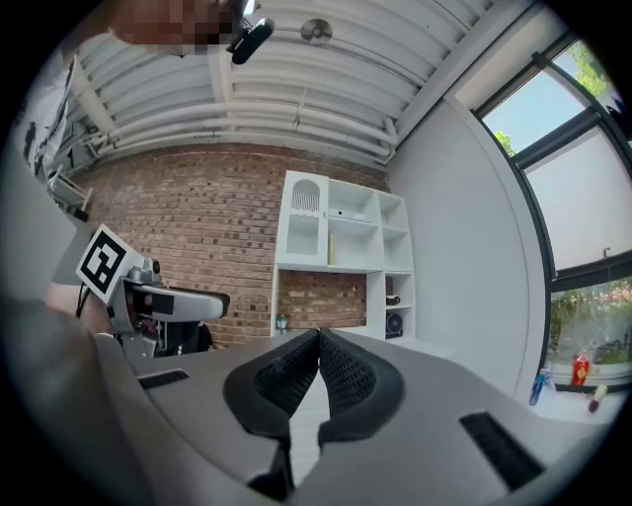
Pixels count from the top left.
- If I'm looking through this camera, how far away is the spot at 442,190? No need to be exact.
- about 0.96 meters
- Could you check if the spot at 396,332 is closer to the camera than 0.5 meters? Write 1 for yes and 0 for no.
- 0
